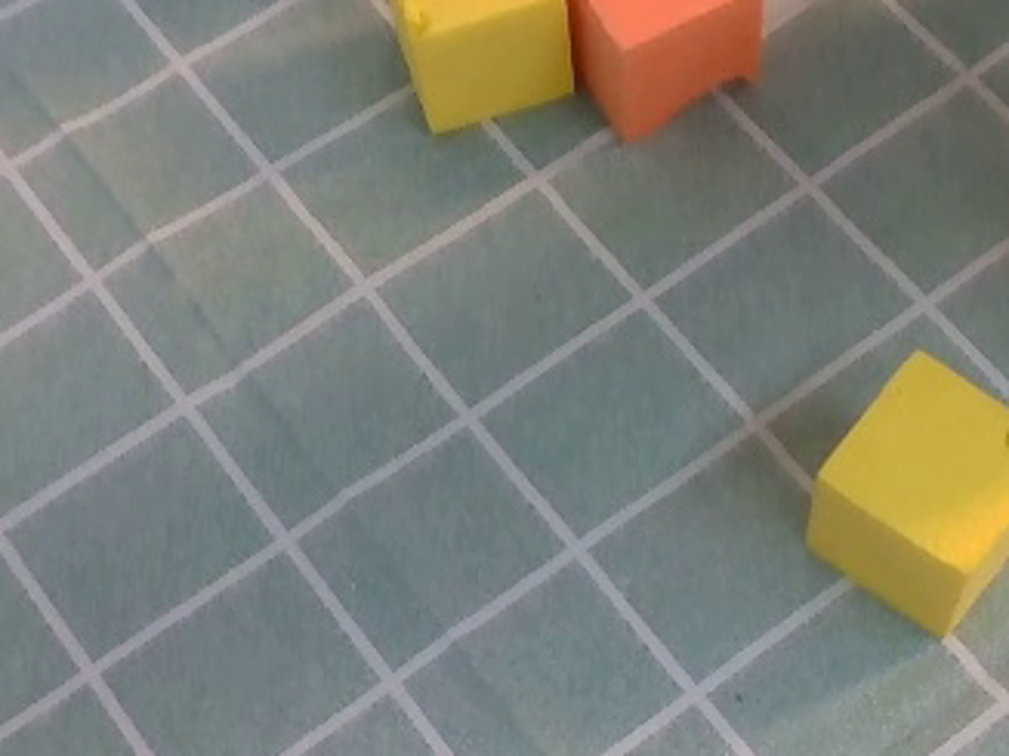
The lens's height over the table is 36.5cm.
